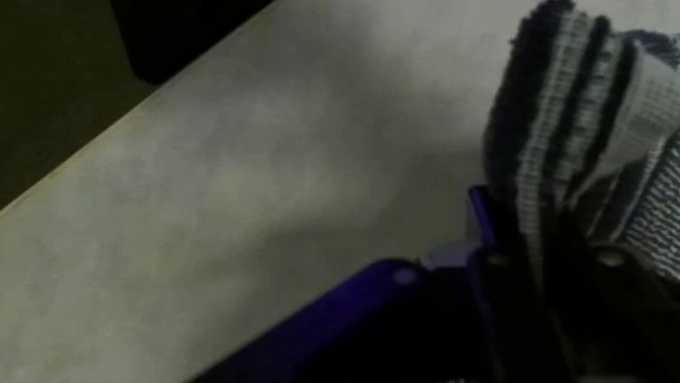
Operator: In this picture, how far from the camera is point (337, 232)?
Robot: Approximately 0.473 m.
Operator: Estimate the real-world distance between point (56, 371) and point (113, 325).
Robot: Approximately 0.066 m.
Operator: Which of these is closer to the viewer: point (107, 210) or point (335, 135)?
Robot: Point (335, 135).
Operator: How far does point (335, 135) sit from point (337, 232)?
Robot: Approximately 0.073 m.
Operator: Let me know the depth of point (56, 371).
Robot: Approximately 0.572 m.
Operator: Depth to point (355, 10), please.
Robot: Approximately 0.513 m.
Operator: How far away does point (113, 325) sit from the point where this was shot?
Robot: Approximately 0.554 m.
